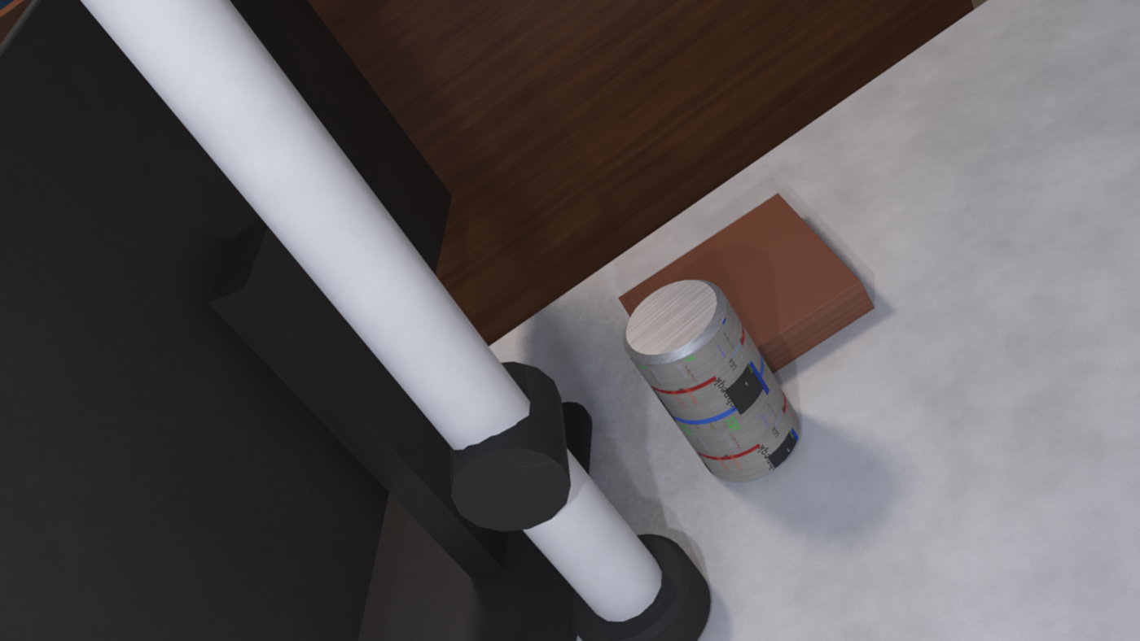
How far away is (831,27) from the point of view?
1224 millimetres

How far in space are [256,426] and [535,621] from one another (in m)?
0.218

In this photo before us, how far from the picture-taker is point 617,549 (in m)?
0.701

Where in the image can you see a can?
(712,380)

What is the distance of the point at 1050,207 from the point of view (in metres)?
0.834

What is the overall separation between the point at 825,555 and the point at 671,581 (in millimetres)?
89

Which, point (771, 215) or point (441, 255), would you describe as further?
point (441, 255)

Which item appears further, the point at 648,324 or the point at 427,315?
the point at 648,324

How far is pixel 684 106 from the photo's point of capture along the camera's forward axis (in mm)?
1216

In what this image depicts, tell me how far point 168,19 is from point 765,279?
1.625 ft

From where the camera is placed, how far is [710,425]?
0.763 m

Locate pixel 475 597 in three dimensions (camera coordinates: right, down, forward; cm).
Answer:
(-6.1, 17.9, 83.5)

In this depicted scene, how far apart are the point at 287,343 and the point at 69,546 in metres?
0.185

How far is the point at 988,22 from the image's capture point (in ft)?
3.289

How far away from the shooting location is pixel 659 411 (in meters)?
0.885

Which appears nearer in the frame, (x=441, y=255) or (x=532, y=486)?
(x=532, y=486)

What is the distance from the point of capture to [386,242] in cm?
56.7

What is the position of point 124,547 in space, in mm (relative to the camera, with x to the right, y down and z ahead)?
(-201, 103, 584)
